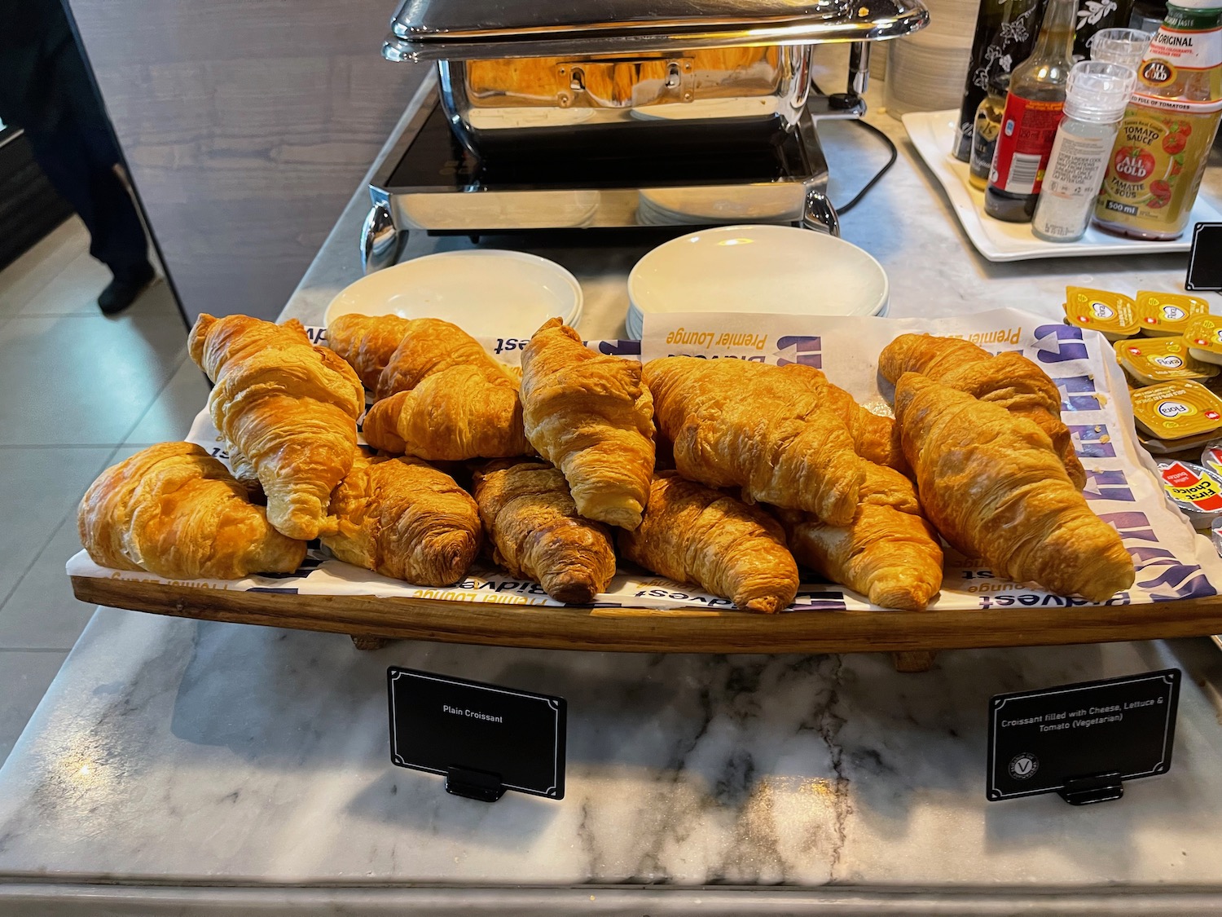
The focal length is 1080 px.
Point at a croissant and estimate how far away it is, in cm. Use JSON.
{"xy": [1006, 493], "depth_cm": 52.5}
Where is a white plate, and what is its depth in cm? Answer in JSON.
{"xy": [758, 274], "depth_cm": 83.2}
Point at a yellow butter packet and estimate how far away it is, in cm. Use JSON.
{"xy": [1167, 312], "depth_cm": 79.6}
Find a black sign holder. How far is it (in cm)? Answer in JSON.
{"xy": [1082, 738], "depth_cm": 52.0}
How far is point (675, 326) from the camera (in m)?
0.673
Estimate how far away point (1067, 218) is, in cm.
89.2
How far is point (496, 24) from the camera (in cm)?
76.8
